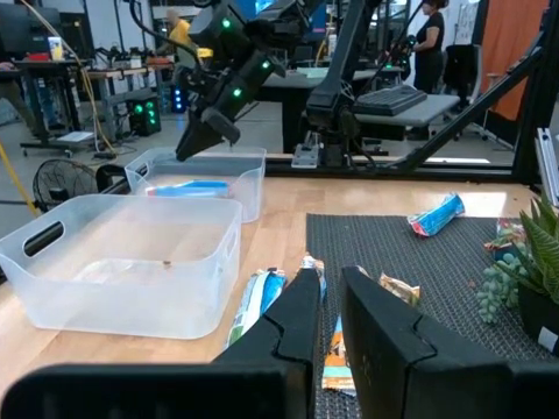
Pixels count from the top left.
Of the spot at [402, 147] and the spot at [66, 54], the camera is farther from the spot at [66, 54].
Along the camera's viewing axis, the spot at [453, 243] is 48.5 centimeters out.
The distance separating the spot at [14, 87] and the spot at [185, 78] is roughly 403.2 centimeters.
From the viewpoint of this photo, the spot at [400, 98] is 112.1 centimeters away.
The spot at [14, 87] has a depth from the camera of 363.8 centimeters.
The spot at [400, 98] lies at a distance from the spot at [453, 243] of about 75.2 centimeters.
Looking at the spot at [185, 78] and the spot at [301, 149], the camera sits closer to the spot at [185, 78].
